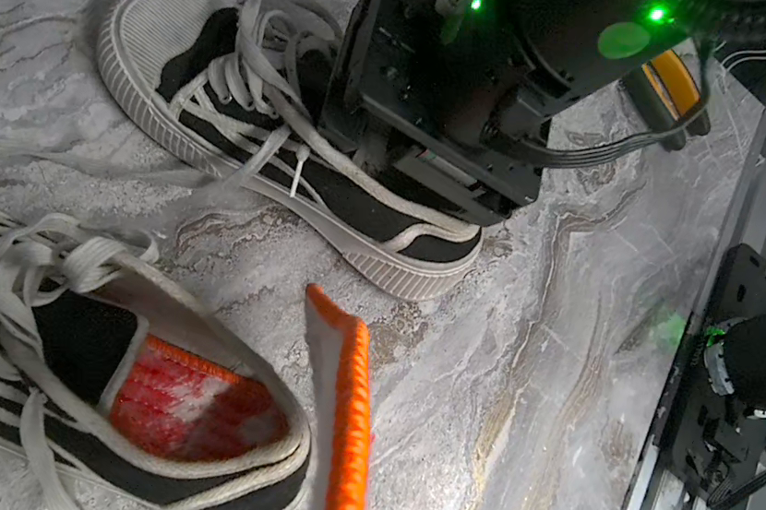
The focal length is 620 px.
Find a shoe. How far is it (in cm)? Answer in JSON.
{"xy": [28, 335], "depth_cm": 24.4}
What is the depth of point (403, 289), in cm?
38.3
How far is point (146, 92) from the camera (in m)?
0.352
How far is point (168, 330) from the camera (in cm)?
27.9
